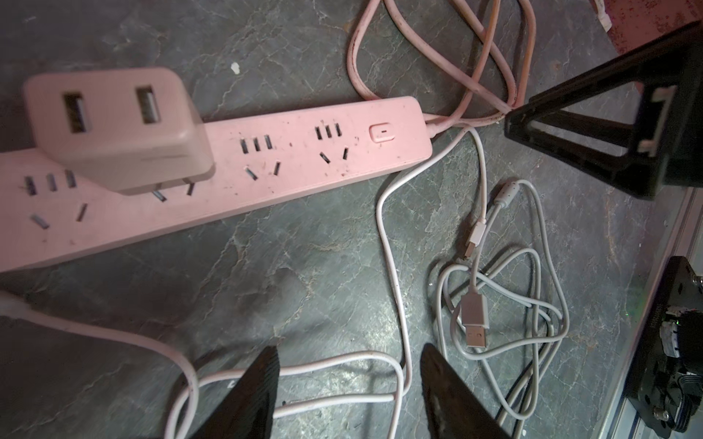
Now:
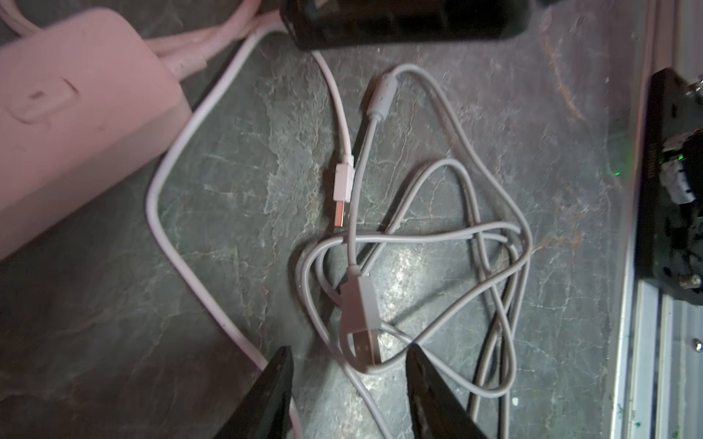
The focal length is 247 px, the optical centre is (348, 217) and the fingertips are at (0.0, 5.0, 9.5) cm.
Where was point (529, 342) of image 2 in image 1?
[543, 397]
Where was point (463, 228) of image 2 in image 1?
[529, 297]
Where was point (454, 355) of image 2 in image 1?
[498, 378]
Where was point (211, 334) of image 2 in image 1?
[380, 287]
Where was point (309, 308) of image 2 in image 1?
[437, 300]
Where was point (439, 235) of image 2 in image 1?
[514, 294]
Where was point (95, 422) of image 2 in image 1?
[315, 305]
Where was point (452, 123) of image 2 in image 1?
[540, 228]
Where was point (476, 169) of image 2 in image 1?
[545, 264]
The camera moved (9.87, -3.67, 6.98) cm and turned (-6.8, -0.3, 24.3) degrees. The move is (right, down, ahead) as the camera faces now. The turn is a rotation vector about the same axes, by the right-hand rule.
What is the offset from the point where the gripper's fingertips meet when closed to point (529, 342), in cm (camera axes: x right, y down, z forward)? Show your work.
Same point in image 1: (543, 397)
Lens distortion: small
Without the rotation = (543, 397) rotated by (6.8, 0.3, -24.3) degrees = (583, 268)
Shift in y = 268 - 342 = -74 px
Pixels from centre = 268 - 217 = 51 px
Depth = (focal length · move down - pixels from centre · move ahead) / shift = (247 · (-3.67) - 51 · 6.98) / (-74) = (-906.49 - 355.98) / (-74) = -1262.47 / (-74) = 17.1 cm
Right of the camera ≈ 12.6 cm
Down from the camera ≈ 8.1 cm
From the fingertips = (right, down, depth) - fingertips = (12.6, 8.1, 17.1) - (0.0, 5.0, 9.5) = (12.6, 3.1, 7.6) cm
Between the fingers? no
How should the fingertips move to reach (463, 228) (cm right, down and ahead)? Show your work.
Same point in image 1: (529, 297)
Lens distortion: small
Without the rotation = (529, 297) rotated by (6.8, 0.3, -24.3) degrees = (539, 187)
Shift in x = 539 - 463 = 76 px
Pixels from centre = 539 - 348 = 191 px
Depth = (focal length · move right - pixels from centre · move ahead) / shift = (247 · 9.87 - 191 · 6.98) / 76 = (2437.89 - 1333.18) / 76 = 1104.71 / 76 = 14.5 cm
Right of the camera = (x - centre x) · depth / focal length = (463 - 348) · 14.5 / 247 = 6.8 cm
Down from the camera = (y - centre y) · depth / focal length = (228 - 217) · 14.5 / 247 = 0.6 cm
From the fingertips = (right, down, depth) - fingertips = (6.8, 0.6, 14.5) - (0.0, 5.0, 9.5) = (6.8, -4.4, 5.0) cm
Between the fingers? no
